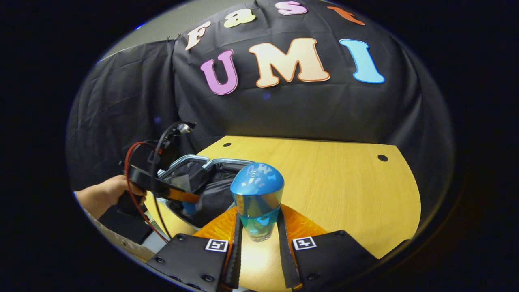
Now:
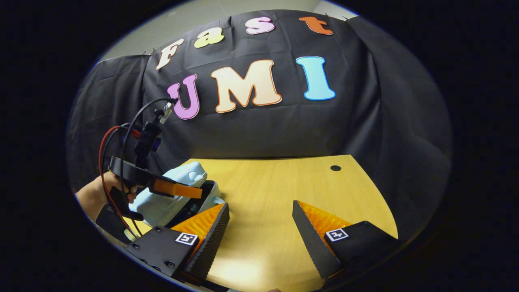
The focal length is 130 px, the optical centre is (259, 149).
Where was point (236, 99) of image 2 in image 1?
[279, 74]
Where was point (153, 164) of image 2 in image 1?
[184, 143]
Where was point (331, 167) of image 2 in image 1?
[377, 156]
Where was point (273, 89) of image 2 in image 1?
[320, 66]
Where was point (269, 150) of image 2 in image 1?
[314, 131]
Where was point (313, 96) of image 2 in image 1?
[362, 77]
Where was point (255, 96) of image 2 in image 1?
[300, 72]
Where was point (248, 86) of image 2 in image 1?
[292, 61]
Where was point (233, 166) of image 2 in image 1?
[273, 146]
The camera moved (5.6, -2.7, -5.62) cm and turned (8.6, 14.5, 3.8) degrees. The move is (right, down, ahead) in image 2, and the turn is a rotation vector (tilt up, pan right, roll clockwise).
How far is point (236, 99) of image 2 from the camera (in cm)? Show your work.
Match in image 1: (279, 74)
Lens distortion: too large to triangulate
Depth by eye: about 66.6 cm
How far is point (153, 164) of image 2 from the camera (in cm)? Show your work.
Match in image 1: (184, 143)
Lens distortion: too large to triangulate
Depth by eye: about 83.4 cm
